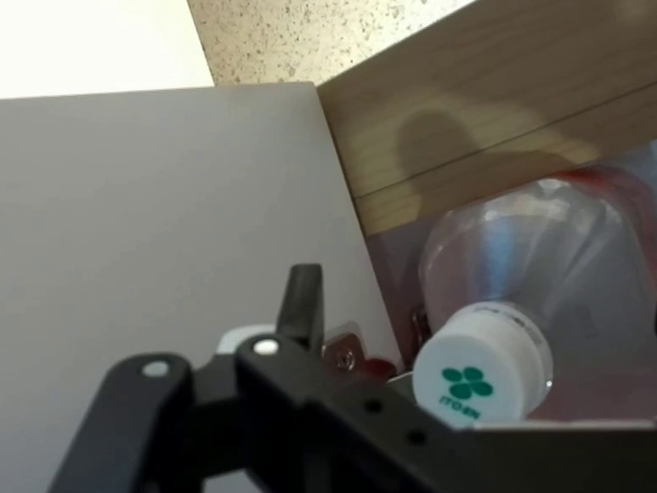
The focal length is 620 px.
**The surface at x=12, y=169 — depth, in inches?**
6.6

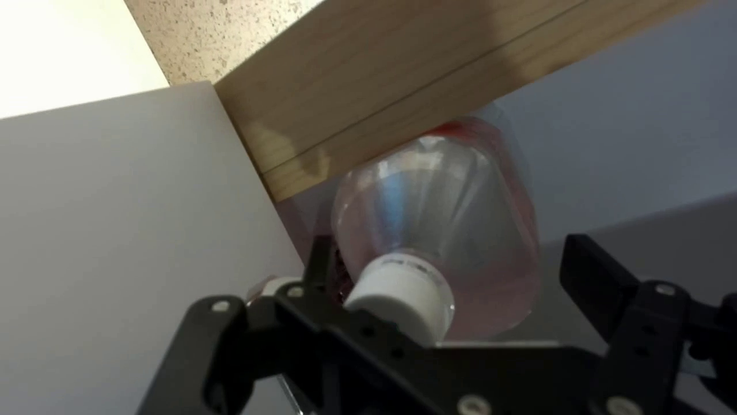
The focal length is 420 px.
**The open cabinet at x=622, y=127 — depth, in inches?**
14.9

